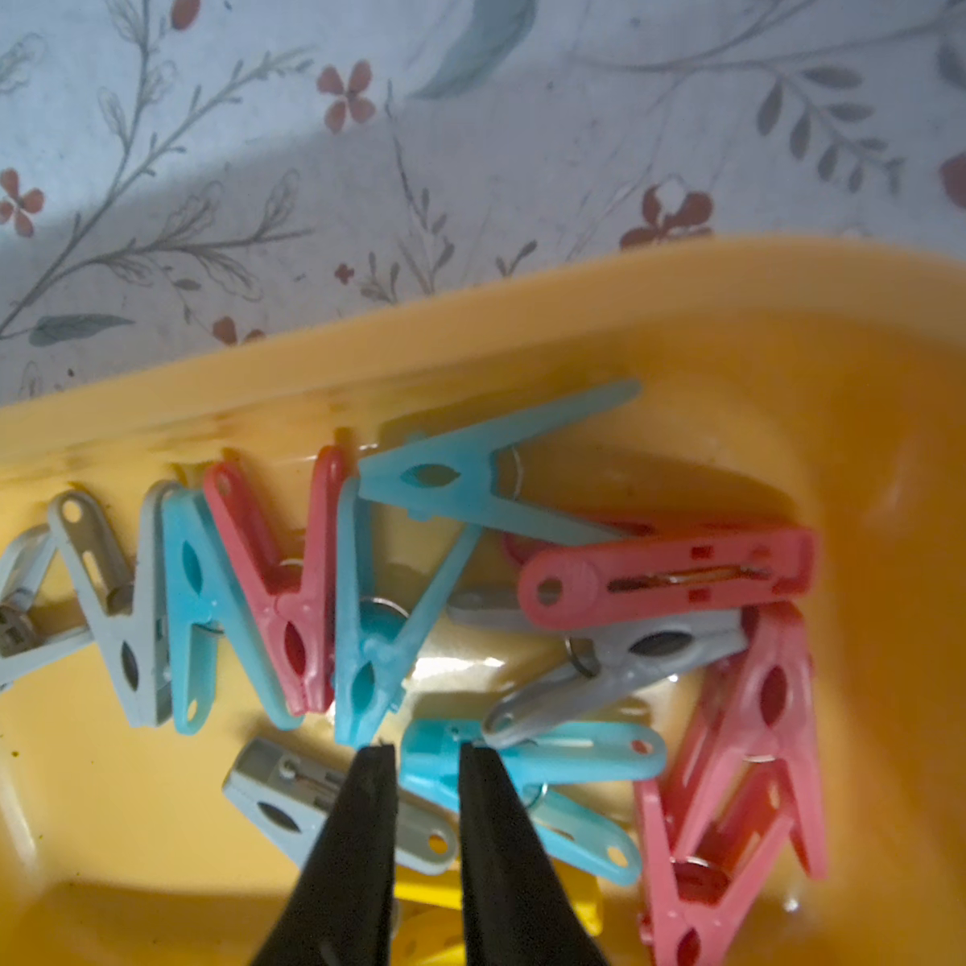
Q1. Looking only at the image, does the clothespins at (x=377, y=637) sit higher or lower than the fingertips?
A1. higher

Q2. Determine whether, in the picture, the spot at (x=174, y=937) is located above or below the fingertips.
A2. below

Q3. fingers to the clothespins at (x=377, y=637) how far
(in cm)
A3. 3.1

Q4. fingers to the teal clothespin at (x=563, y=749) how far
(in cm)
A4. 3.7

